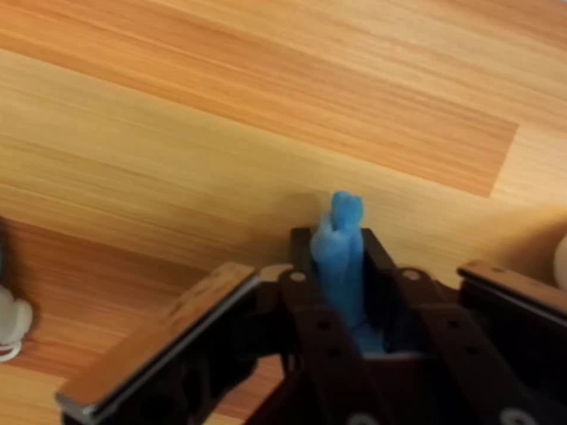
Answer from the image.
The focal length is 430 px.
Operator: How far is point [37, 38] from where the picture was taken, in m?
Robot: 0.15 metres
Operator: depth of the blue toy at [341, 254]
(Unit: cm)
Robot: 14 centimetres
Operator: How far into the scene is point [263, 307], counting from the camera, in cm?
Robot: 11 centimetres
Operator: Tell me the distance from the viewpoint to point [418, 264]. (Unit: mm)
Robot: 183 millimetres
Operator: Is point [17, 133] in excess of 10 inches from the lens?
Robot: No
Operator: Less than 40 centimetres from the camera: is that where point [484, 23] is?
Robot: Yes
